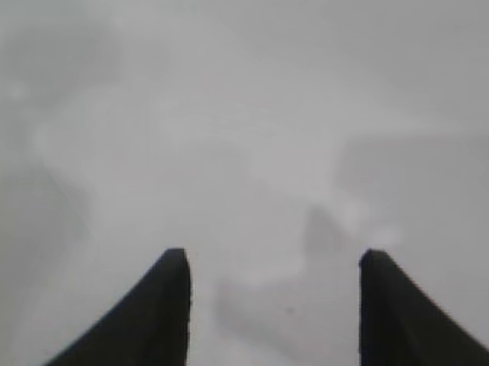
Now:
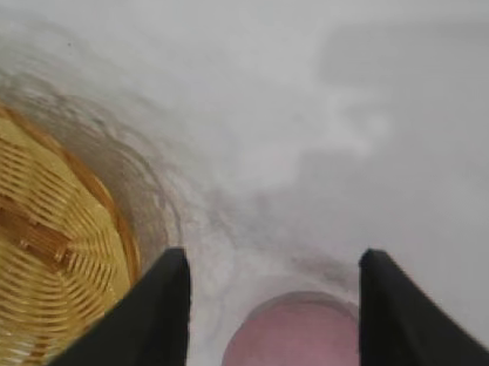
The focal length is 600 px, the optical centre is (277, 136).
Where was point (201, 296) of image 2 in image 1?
out of view
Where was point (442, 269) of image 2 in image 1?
out of view
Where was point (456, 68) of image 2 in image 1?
[449, 251]
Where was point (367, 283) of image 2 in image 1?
on the gripper
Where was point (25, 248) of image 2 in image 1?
out of view
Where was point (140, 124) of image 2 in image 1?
hidden
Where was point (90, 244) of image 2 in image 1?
out of view
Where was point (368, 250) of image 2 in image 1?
on the gripper
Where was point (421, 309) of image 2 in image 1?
on the gripper
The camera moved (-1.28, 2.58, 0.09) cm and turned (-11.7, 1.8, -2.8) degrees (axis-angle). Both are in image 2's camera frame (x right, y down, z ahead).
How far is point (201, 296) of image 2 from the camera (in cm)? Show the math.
Match in image 1: out of view, so can't triangulate
Depth by eye ≈ 26.4 cm
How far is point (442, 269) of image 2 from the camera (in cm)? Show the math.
Match in image 1: out of view, so can't triangulate
Depth by eye ≈ 24.0 cm
